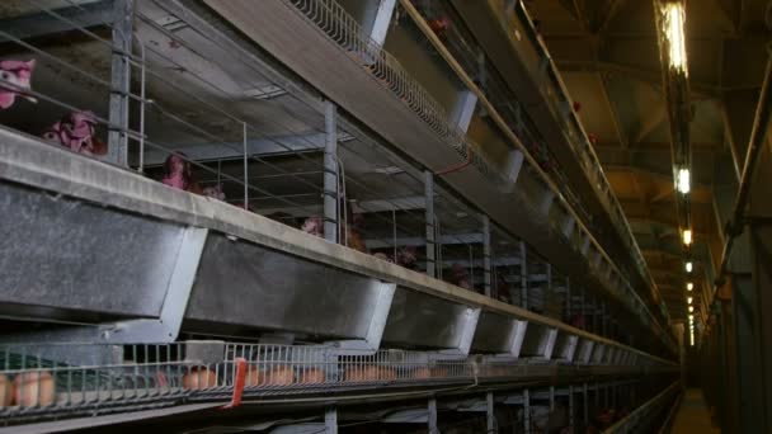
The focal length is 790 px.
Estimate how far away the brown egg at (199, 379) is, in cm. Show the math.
Edge pixels: (182, 378), (217, 378)
True size ~ 9.3 cm
Size in the image = 217 - 182 = 35 px
Depth = focal length * true size / size in the image = 790 * 9.3 / 35 = 209.9 cm
